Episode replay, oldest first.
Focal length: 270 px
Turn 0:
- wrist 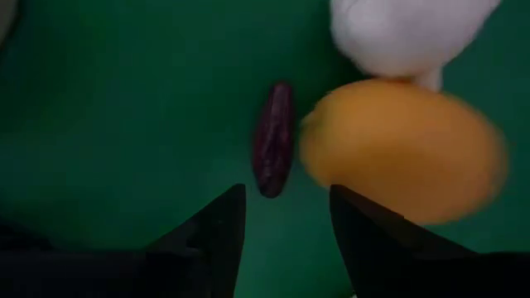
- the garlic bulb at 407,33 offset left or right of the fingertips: 39 mm right
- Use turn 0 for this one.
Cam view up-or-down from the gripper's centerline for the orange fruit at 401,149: up
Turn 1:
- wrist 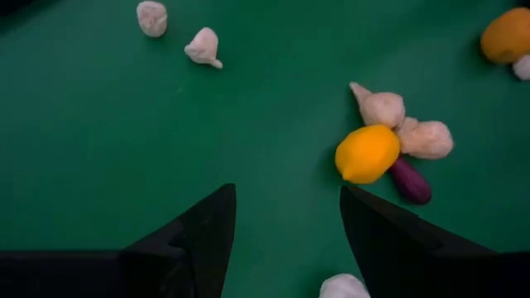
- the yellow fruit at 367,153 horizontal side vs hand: right
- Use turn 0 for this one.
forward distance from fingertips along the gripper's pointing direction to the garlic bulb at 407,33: 6 mm
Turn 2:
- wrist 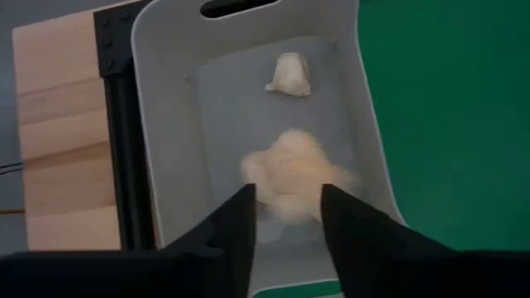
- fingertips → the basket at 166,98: 134 mm
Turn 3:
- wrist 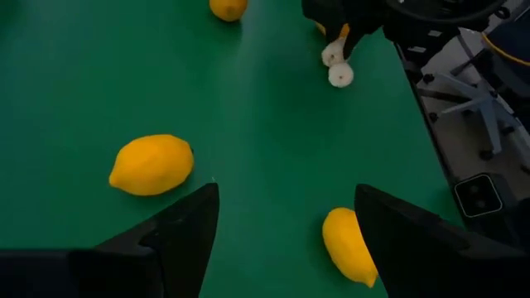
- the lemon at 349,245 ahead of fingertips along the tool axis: 92 mm
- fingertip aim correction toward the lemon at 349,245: 61 mm right, 98 mm down
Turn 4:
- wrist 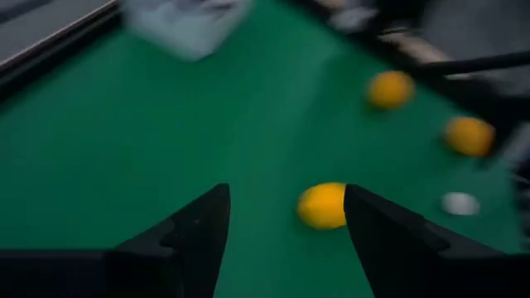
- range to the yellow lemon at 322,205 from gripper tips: 196 mm
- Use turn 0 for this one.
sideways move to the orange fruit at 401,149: 42 mm right
